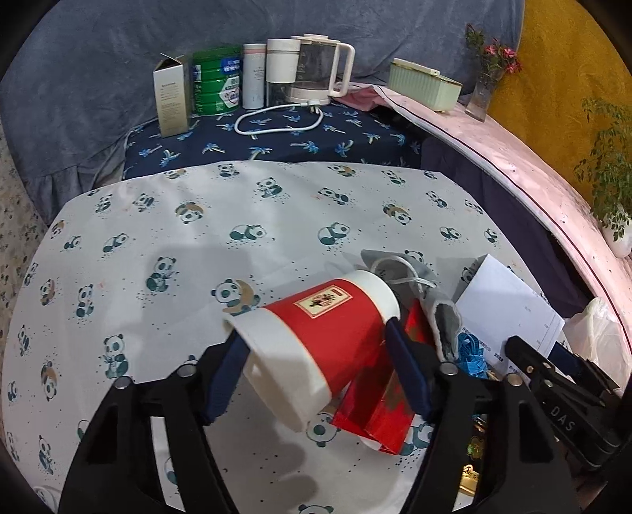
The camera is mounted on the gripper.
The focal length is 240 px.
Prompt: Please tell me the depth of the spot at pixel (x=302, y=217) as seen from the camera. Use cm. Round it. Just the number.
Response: 24

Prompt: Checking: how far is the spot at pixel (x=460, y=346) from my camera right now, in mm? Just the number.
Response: 139

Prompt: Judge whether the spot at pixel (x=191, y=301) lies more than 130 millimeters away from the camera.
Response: yes

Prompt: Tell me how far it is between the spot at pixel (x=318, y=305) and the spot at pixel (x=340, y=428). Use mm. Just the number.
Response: 82

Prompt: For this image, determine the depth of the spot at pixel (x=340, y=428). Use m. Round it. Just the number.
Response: 0.12

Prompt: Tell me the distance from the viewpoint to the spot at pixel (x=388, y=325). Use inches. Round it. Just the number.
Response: 4

